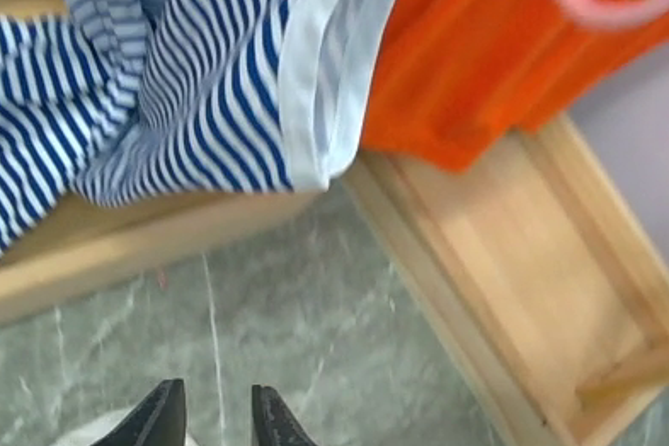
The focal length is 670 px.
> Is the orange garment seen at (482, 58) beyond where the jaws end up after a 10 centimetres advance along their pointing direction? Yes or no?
Yes
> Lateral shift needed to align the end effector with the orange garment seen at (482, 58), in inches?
From here, 5.0 inches right.
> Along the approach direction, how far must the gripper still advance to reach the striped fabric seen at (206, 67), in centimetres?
15.5 centimetres along the approach axis.
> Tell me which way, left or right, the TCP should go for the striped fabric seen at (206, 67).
Left, as far as I can tell.
